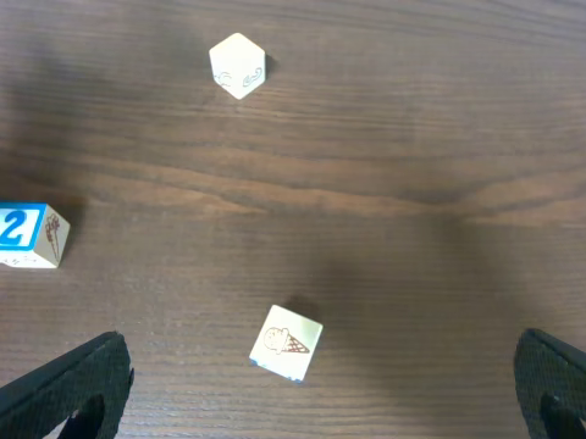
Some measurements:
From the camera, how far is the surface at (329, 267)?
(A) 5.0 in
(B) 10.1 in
B
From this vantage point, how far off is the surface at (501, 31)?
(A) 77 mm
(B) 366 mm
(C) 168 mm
B
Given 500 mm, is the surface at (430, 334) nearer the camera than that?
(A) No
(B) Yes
B
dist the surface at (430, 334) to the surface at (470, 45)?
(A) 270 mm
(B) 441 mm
A
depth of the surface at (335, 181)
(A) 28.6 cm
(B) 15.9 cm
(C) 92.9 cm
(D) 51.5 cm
A
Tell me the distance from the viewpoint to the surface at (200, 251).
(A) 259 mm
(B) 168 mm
A
